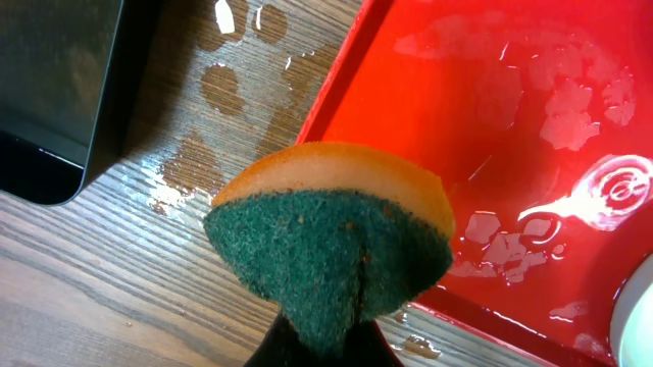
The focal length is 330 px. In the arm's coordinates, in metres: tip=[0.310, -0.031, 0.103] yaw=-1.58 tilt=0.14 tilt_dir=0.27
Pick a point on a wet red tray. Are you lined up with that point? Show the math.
Wet red tray: pixel (493, 88)
Going straight down, the gripper lands at: (333, 182)
Gap right in the picture: about 0.086 m
Gap up in the picture: about 0.057 m
Picture right, in the arm's axes = (cos(yaw), sin(yaw)) = (cos(-1.58), sin(-1.58)) = (-0.009, -1.000)
Picture up, in the arm's axes = (-sin(yaw), cos(yaw)) = (1.000, -0.009)
Move = gap right * picture right + gap up * picture up = 0.086 * (-0.009, -1.000) + 0.057 * (1.000, -0.009) = (0.056, -0.087) m
New position = tip + move = (0.310, -0.031) + (0.056, -0.087) = (0.366, -0.118) m
Distance to move = sqrt(0.056^2 + (-0.087)^2) = 0.103 m
Lined up (within 0.02 m)? 0.103 >= 0.02, so no
